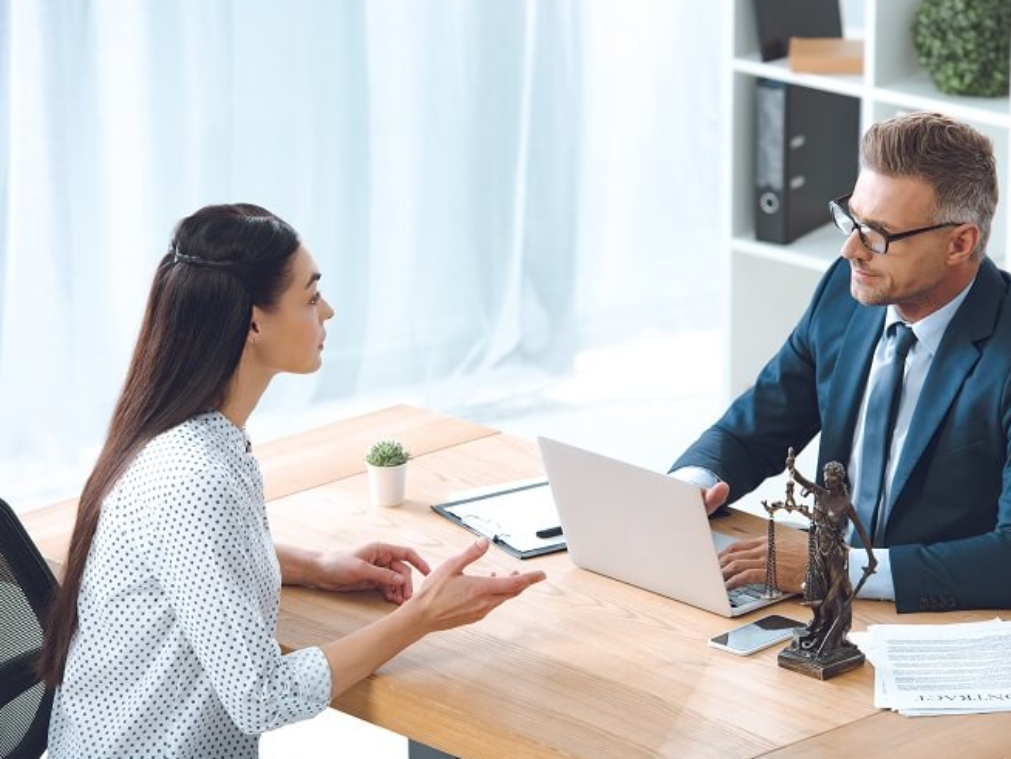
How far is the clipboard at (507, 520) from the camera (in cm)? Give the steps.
Edges: (432, 509), (548, 481)
Physical size ≈ 16.8 cm
Size in pixels = √((548 − 432)² + (509 − 481)²) = 119 px
Focal length ≈ 3130 px
Distance from the camera = focal length × physical size ÷ size in pixels = 3130 × 16.8 ÷ 119 = 441.9 cm
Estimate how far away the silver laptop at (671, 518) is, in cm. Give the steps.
Edges: (538, 439), (783, 598)
Physical size ≈ 37.0 cm
Size in pixels = √((783 − 538)² + (598 − 439)²) = 292 px
Distance from the camera = focal length × physical size ÷ size in pixels = 3130 × 37.0 ÷ 292 = 396.6 cm
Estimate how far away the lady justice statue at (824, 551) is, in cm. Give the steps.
Edges: (792, 450), (804, 675)
Physical size ≈ 26.1 cm
Size in pixels = √((804 − 792)² + (675 − 450)²) = 225 px
Distance from the camera = focal length × physical size ÷ size in pixels = 3130 × 26.1 ÷ 225 = 363.1 cm
